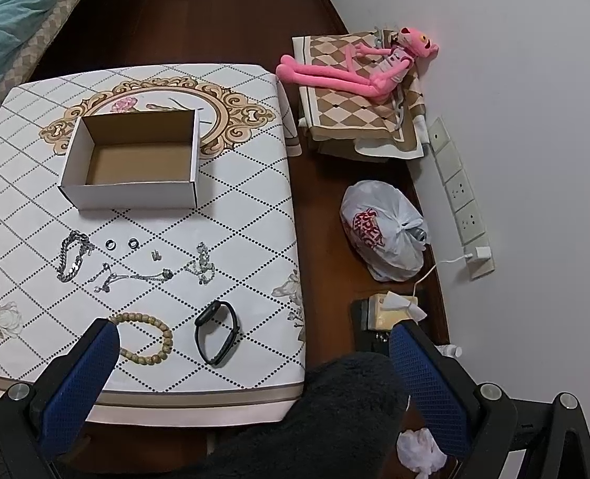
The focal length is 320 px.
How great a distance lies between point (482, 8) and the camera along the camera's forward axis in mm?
533

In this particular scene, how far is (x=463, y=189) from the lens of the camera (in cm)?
75.9

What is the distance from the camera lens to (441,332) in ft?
2.758

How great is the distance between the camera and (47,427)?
0.168 feet

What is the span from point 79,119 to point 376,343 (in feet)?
2.726

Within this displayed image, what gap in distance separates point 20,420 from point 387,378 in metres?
0.395

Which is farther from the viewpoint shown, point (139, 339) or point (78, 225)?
point (78, 225)

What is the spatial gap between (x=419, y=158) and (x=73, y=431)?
103.2 centimetres

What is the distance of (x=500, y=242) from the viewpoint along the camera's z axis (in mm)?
645

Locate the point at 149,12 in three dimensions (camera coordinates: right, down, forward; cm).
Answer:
(-71.0, -117.1, 123.7)

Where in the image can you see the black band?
(218, 332)

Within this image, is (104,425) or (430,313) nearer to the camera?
(104,425)

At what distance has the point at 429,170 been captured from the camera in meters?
0.898

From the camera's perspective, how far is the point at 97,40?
43.34 inches

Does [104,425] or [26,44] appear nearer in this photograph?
[104,425]

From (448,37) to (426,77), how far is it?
15.7 cm

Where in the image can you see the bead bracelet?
(143, 338)

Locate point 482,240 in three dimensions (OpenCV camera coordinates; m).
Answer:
(0.465, 0.005, 0.705)

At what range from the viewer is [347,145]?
2.875 ft
